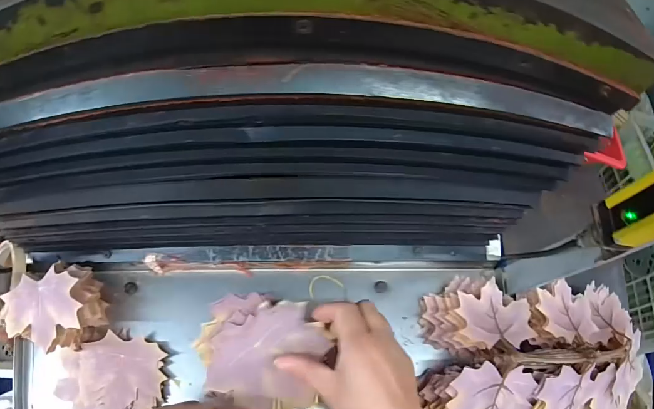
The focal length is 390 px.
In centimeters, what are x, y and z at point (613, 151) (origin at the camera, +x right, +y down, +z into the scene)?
(36.4, -8.7, 38.7)

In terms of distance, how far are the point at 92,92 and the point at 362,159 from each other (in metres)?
0.159

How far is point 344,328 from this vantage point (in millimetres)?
283

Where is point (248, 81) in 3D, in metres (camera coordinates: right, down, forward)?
(-0.035, -0.060, 0.176)

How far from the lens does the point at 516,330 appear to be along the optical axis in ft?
1.059

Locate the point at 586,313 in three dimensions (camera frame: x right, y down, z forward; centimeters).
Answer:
(28.0, 9.6, 33.0)

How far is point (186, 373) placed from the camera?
317 millimetres

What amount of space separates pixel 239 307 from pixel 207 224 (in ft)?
0.253

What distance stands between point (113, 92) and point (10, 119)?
0.071 meters

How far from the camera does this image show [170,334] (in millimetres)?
334

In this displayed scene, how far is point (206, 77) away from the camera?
171 millimetres

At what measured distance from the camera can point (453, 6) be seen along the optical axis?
0.144 meters

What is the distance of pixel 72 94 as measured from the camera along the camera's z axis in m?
0.162

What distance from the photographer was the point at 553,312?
0.323 m

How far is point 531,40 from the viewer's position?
0.512 feet
